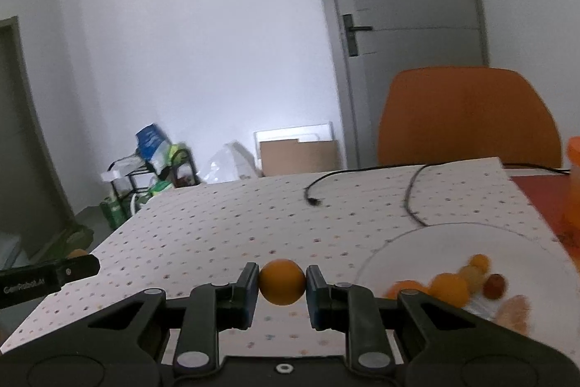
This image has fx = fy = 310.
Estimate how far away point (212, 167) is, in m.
1.727
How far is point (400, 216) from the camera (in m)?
0.392
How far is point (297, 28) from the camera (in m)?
1.491
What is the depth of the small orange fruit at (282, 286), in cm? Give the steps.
True size ≈ 2.0 cm
Edge pixels: (282, 259), (282, 305)
Size in pixels = 305 − 259 = 46 px
Distance = focal length × true size ÷ size in pixels = 310 × 2.0 ÷ 46 = 13.5 cm
